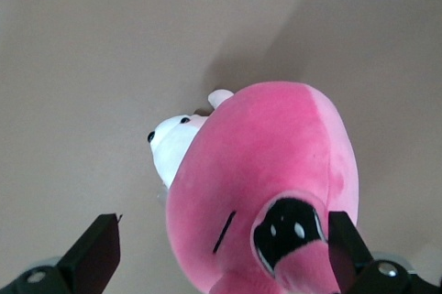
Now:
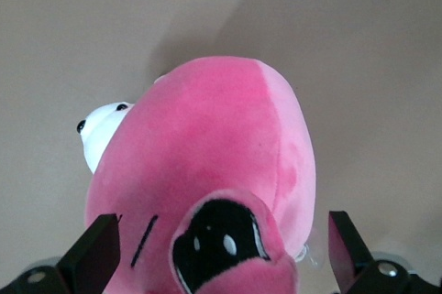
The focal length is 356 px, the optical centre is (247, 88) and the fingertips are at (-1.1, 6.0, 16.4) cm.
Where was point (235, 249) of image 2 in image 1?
[303, 233]
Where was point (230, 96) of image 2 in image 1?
[288, 116]
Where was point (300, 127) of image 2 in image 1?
[345, 141]
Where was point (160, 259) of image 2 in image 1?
[239, 245]
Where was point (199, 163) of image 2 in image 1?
[267, 170]
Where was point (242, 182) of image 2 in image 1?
[302, 186]
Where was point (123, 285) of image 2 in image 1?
[206, 268]
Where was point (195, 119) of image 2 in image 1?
[261, 135]
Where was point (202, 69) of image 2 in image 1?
[262, 93]
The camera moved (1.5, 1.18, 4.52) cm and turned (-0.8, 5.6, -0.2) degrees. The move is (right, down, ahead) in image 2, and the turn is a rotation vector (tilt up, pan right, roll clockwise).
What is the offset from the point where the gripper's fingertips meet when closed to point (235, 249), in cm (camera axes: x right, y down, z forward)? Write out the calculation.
Same point in image 1: (303, 233)
Lens distortion: small
With the camera's turn undone = (303, 233) rotated by (0.8, -5.6, 0.2) degrees = (267, 226)
Shift in x = 267 - 235 = 32 px
Pixels from centre = 267 - 247 = 20 px
Depth = (focal length * move right - pixels from centre * move ahead) / shift = (356 * 1.5 - 20 * 4.52) / 32 = (534 - 90.4) / 32 = 443.6 / 32 = 13.9 cm
Right of the camera = (x - centre x) * depth / focal length = (235 - 247) * 13.9 / 356 = -0.5 cm
Down from the camera = (y - centre y) * depth / focal length = (249 - 88) * 13.9 / 356 = 6.3 cm
Offset = (right, down, depth) - fingertips = (-0.5, 6.3, 13.9) - (-1.1, 6.0, 16.4) = (0.6, 0.3, -2.5) cm
Would the fingertips close on that exact spot? maybe
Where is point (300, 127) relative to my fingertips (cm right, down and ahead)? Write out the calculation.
Same point in image 1: (345, 141)
Lens distortion: small
With the camera's turn undone = (345, 141) rotated by (0.8, -5.6, 0.2) degrees = (308, 135)
Shift in x = 308 - 300 = 8 px, too small to triangulate
Depth by eye ≈ 21.3 cm
Right of the camera = (x - centre x) * depth / focal length = (300 - 247) * 21.3 / 356 = 3.2 cm
Down from the camera = (y - centre y) * depth / focal length = (127 - 88) * 21.3 / 356 = 2.3 cm
Offset = (right, down, depth) - fingertips = (3.2, 2.3, 21.3) - (-1.1, 6.0, 16.4) = (4.3, -3.7, 4.9) cm
Would the fingertips close on that exact spot? no
